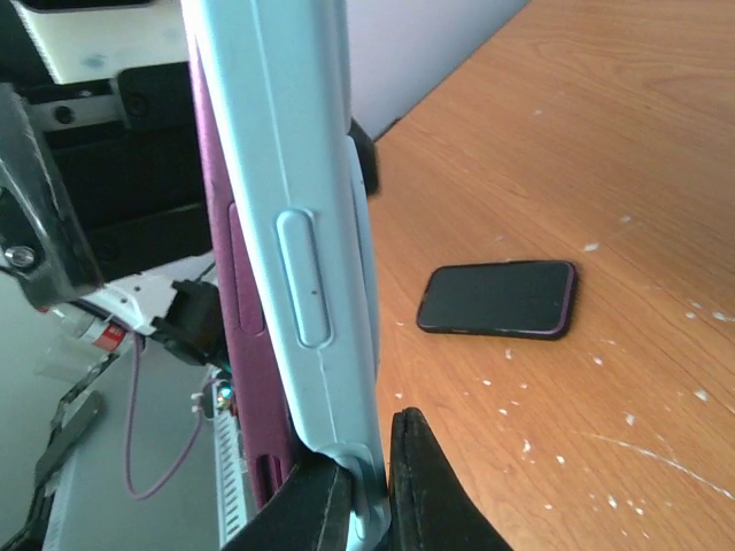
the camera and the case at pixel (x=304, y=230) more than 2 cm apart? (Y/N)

Y.

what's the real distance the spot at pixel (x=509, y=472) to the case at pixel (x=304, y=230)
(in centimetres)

35.0 cm.

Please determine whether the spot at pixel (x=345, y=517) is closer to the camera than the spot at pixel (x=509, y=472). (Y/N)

Y.

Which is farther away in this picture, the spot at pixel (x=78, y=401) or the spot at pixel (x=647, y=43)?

The spot at pixel (x=78, y=401).

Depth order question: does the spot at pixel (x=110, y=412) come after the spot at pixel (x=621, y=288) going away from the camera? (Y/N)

Y.

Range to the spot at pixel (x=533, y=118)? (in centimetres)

53.8 cm.

